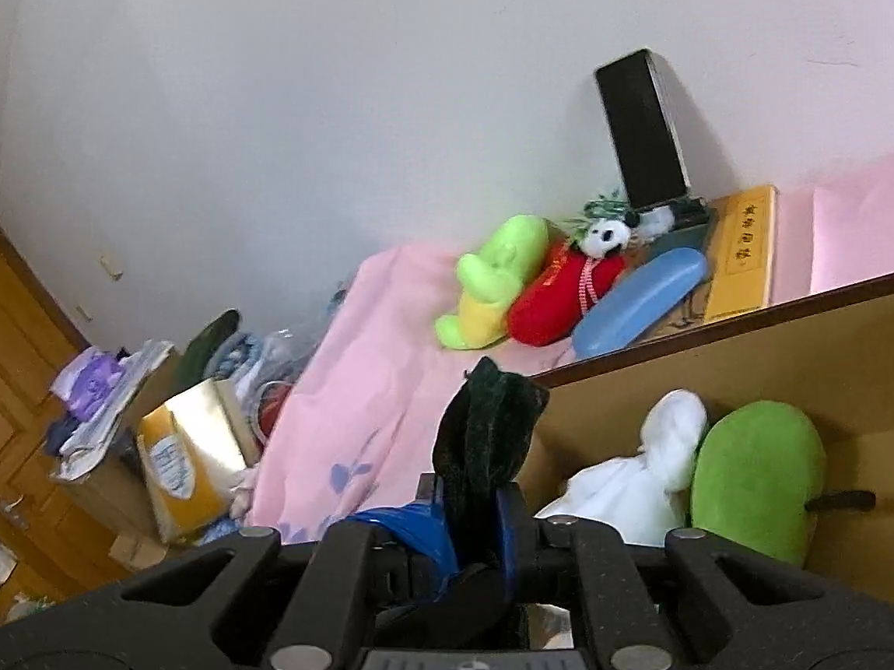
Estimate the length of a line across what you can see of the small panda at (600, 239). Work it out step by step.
True span ≈ 6.4 cm
Opposite edges: (579, 248), (636, 226)
Apparent span = √((636 − 579)² + (248 − 226)²) = 61 px
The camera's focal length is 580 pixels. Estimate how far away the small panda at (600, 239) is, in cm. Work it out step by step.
Distance = focal length × true span / apparent span = 580 × 6.4 / 61 = 60.9 cm
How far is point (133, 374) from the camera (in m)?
1.021
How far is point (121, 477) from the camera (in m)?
0.896
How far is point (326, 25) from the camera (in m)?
0.644
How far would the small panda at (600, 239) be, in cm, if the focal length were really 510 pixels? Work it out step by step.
Distance = focal length × true span / apparent span = 510 × 6.4 / 61 = 53.5 cm
